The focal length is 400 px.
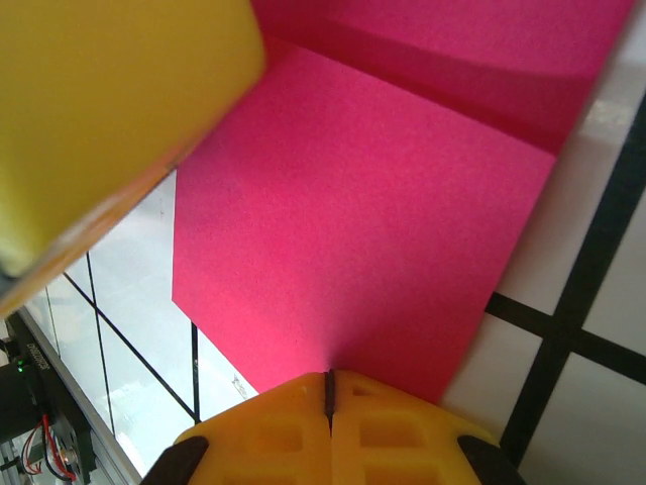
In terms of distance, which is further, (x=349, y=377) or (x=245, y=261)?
(x=245, y=261)

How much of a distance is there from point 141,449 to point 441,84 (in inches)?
9.56

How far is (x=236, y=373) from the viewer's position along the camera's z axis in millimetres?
127

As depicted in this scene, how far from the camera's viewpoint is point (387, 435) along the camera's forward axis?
0.235 feet

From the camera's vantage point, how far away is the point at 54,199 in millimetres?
38

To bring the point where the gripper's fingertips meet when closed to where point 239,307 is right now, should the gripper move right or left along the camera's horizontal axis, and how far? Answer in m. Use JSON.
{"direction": "left", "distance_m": 0.026}

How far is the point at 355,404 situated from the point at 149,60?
63 mm

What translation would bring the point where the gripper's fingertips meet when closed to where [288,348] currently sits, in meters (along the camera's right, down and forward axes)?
(-0.011, -0.008, 0.010)

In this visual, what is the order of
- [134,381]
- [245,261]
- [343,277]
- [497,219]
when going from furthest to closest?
[134,381]
[245,261]
[343,277]
[497,219]

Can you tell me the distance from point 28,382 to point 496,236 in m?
0.41

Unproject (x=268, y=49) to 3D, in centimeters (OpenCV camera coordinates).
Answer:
(-1.1, -4.1, 8.2)

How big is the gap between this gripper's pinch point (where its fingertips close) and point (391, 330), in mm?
25

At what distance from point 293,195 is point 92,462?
34.2 centimetres

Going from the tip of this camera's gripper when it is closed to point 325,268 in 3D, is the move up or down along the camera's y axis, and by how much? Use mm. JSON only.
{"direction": "up", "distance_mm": 30}

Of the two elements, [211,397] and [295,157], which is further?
[211,397]

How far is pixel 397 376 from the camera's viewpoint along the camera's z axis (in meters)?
0.08

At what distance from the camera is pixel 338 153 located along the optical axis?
7.7 centimetres

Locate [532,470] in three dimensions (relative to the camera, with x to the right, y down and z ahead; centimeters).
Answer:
(3.5, 3.8, 6.7)

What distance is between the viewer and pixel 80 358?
0.880 ft

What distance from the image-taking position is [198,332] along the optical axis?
13.8 centimetres

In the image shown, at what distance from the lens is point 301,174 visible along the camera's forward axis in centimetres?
8.5

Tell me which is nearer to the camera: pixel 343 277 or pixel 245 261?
pixel 343 277

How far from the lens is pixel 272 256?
0.10 meters

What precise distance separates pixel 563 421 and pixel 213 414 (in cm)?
12.0

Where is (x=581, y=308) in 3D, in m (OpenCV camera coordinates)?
(0.037, 0.009, 0.056)

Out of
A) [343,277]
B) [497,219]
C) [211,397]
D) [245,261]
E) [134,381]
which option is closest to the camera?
[497,219]
